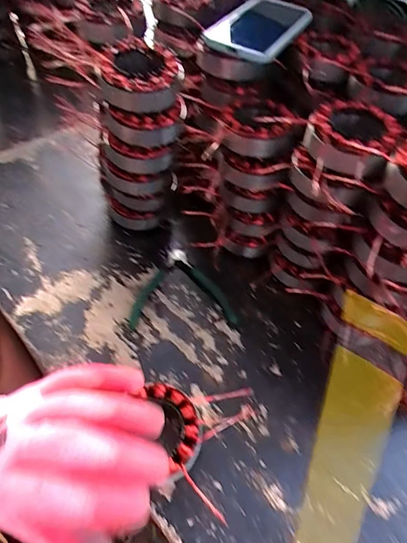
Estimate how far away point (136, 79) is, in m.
0.38
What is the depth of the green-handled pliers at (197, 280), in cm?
48.7
